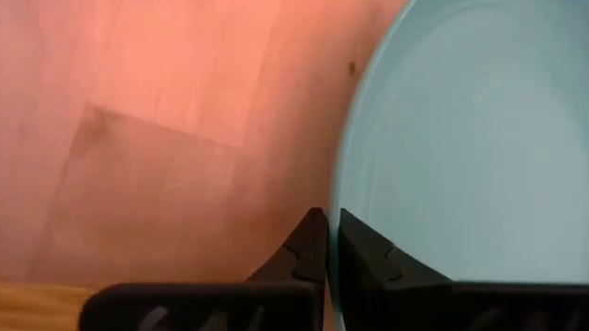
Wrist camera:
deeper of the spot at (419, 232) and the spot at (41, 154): The spot at (419, 232)
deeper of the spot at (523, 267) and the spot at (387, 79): The spot at (523, 267)
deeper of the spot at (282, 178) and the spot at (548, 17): The spot at (548, 17)
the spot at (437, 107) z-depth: 5 in
